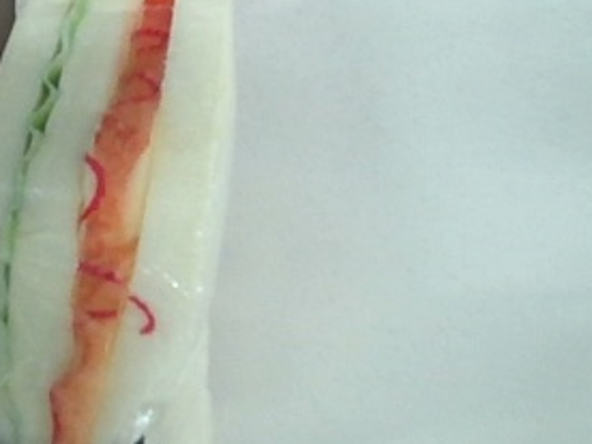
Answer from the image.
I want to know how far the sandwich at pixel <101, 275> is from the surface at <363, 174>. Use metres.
About 0.146 m
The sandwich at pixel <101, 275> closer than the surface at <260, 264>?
Yes
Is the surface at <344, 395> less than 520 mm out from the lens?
Yes
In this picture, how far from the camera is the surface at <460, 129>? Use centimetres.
About 26.8 cm
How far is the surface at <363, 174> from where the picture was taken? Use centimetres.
About 26.6 cm
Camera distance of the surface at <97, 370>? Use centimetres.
About 12.8 cm
